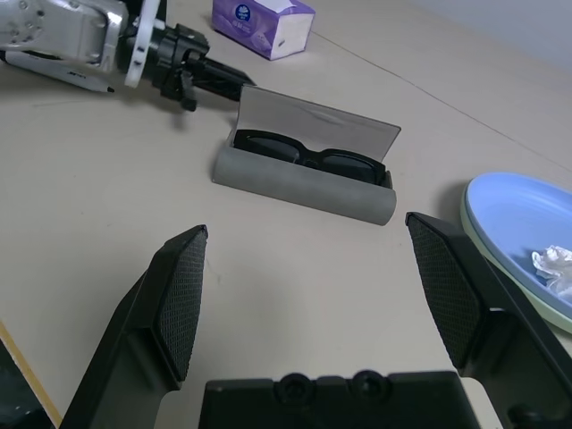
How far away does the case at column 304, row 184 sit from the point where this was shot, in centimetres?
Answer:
29.2 cm.
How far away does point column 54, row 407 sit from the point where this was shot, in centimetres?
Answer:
16.8 cm.
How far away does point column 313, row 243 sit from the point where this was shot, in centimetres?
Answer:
28.5 cm.
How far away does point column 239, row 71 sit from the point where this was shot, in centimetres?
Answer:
35.1 cm.
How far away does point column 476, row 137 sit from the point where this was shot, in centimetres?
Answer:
49.7 cm.
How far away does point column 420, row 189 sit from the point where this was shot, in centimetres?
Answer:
37.6 cm.
